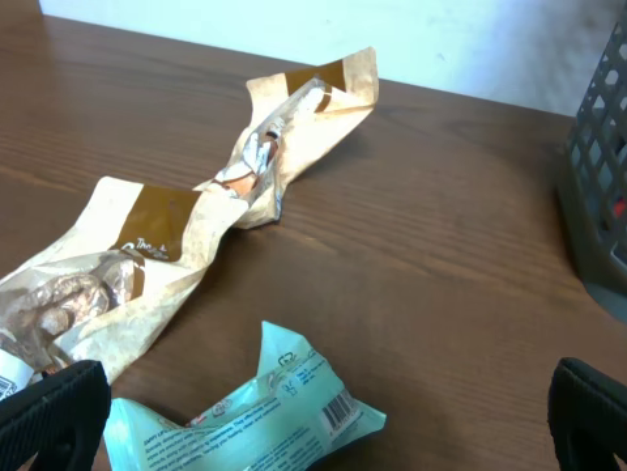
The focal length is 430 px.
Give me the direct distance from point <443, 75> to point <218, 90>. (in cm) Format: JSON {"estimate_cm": 30.0}
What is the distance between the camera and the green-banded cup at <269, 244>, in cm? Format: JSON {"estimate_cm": null}
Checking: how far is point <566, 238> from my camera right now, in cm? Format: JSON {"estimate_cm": 37.3}
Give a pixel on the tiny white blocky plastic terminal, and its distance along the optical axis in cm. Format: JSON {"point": null, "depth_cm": null}
